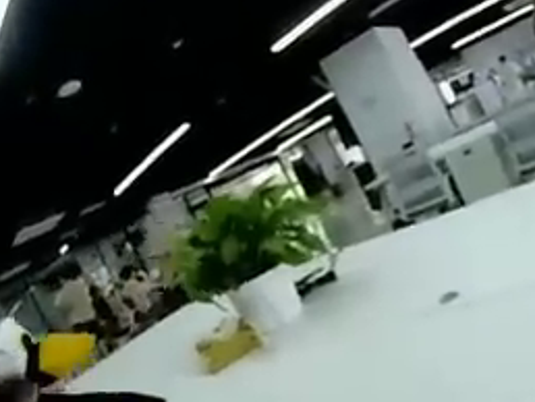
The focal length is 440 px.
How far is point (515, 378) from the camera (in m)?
0.378
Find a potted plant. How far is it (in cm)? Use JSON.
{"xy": [241, 249], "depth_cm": 90.5}
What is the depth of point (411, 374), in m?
0.503
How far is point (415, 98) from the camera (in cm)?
521.9
